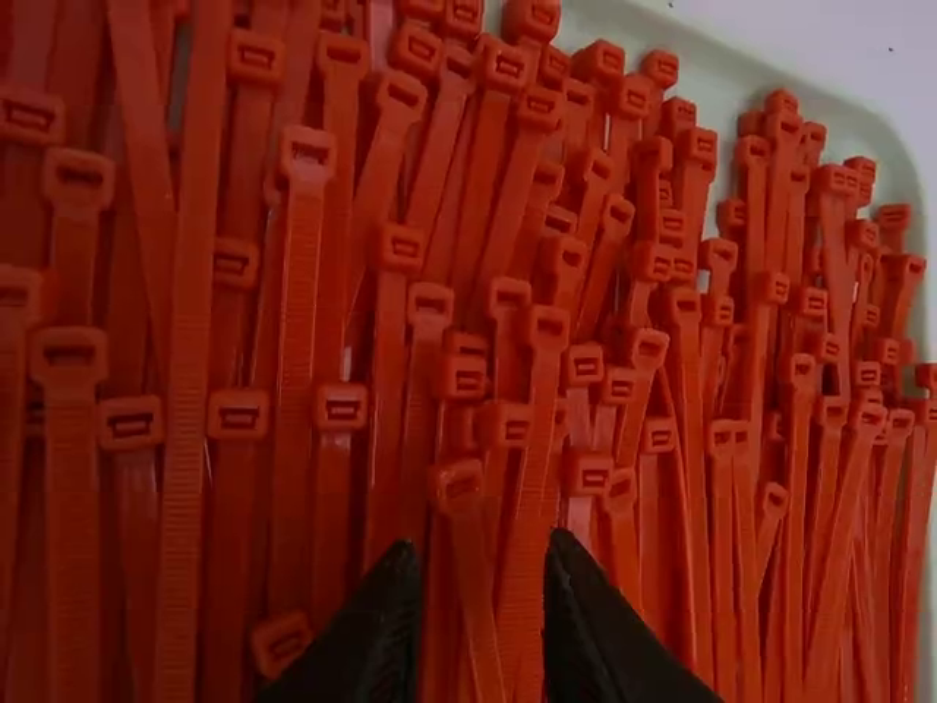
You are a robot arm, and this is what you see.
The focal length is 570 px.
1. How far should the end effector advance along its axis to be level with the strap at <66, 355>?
Along the gripper's pointing direction, the strap at <66, 355> lies ahead of the fingertips by 0.005 m.
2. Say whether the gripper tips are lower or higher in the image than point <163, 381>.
The gripper tips are lower in the image.
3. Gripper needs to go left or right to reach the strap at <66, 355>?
With respect to the fingers, the strap at <66, 355> is located on the left.
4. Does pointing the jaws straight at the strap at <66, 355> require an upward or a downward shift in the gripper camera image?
To be aimed dead at the strap at <66, 355>, I should move in my camera view up.
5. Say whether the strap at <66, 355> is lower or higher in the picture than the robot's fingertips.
In the picture, the strap at <66, 355> appears higher than the robot's fingertips.
